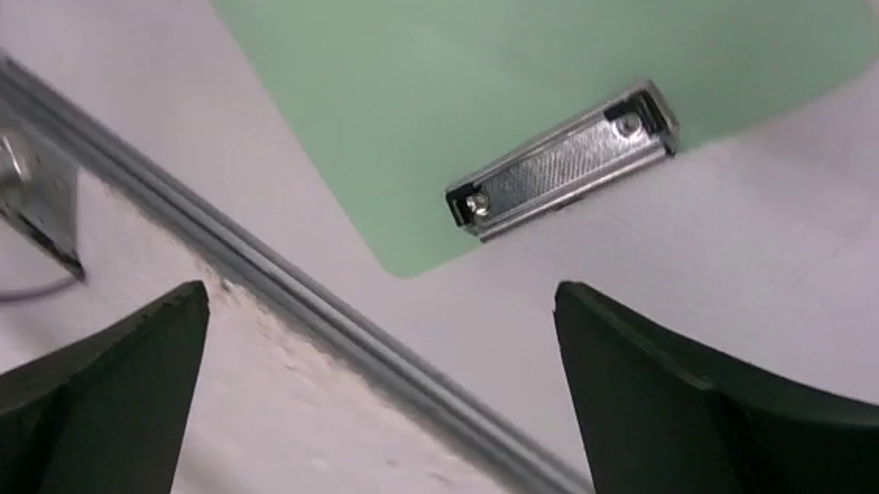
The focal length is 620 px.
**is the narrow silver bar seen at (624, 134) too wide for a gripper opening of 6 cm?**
No.

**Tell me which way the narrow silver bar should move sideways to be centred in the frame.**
Left.

